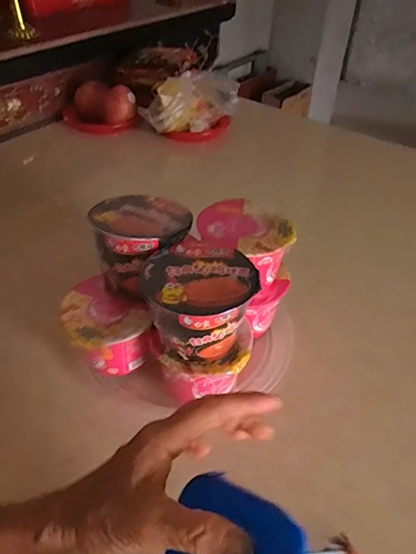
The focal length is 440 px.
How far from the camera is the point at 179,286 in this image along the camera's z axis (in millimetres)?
369

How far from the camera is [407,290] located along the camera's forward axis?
0.609 meters

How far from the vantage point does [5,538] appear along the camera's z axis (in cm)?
25.2

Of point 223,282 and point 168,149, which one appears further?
point 168,149

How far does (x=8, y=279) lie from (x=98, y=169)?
31.6cm

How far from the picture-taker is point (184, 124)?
903 mm

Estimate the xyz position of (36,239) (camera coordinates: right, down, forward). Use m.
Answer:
(-0.391, -0.085, 1.002)

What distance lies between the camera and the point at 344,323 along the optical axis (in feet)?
1.829

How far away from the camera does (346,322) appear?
0.559 metres

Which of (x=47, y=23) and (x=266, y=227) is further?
(x=47, y=23)

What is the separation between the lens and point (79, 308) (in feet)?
1.441

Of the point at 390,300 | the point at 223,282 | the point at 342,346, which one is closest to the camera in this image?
the point at 223,282

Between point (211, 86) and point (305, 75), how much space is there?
1.836 meters

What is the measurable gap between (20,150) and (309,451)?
2.648 feet

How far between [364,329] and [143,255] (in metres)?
0.306

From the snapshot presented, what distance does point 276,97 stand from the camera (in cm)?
245.1

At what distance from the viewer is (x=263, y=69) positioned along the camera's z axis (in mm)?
2573

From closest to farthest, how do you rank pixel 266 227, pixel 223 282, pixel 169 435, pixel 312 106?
1. pixel 169 435
2. pixel 223 282
3. pixel 266 227
4. pixel 312 106

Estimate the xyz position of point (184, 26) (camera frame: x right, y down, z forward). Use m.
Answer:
(-0.062, -0.652, 1.144)

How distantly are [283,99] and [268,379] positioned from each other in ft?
7.447

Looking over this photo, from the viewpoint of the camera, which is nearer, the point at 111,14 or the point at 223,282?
the point at 223,282

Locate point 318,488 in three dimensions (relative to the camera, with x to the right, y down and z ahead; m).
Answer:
(0.100, 0.191, 0.398)

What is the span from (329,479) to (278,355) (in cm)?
14.0
